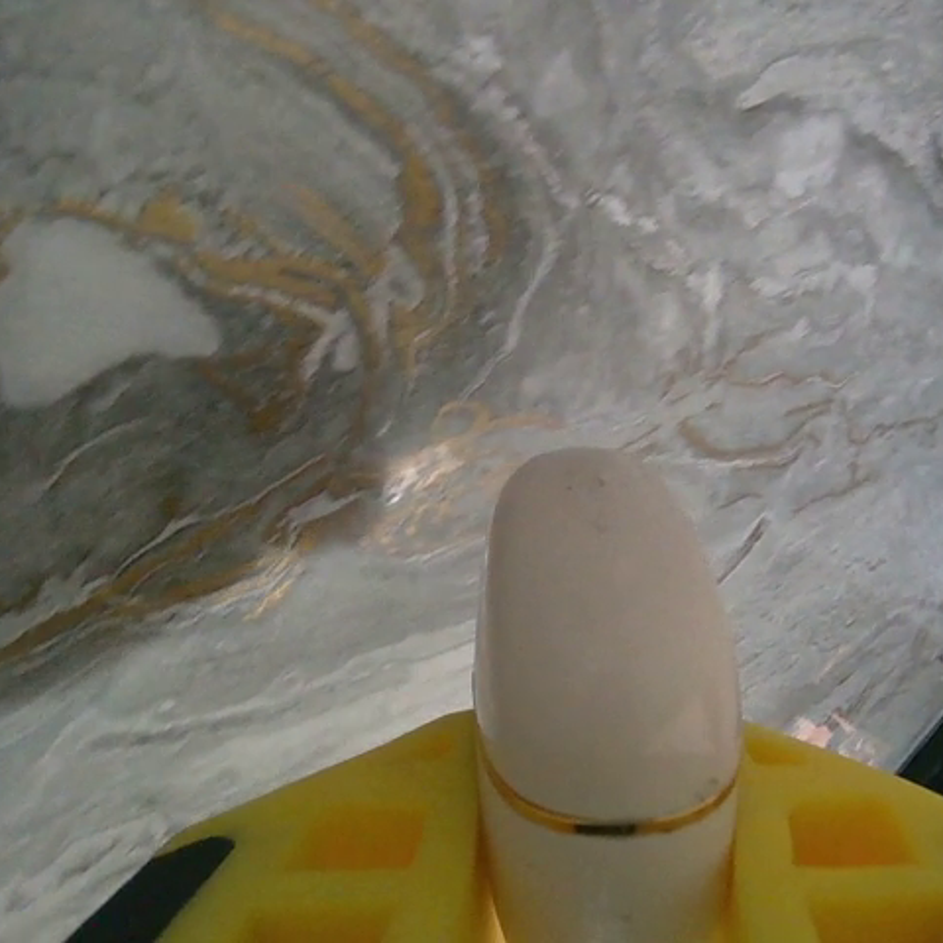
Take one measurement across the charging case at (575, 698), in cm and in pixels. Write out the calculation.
Physical size ≈ 2.3 cm
Endpoints: (473, 705), (738, 688)
Size in pixels = √((738 − 473)² + (705 − 688)²) = 266 px
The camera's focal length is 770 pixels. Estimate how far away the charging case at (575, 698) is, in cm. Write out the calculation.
Depth = focal length × physical size ÷ size in pixels = 770 × 2.3 ÷ 266 = 6.7 cm
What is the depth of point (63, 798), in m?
0.10
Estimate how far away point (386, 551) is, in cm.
11.9
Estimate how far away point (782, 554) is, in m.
0.21
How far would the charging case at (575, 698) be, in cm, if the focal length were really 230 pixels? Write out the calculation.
Depth = focal length × physical size ÷ size in pixels = 230 × 2.3 ÷ 266 = 2.0 cm
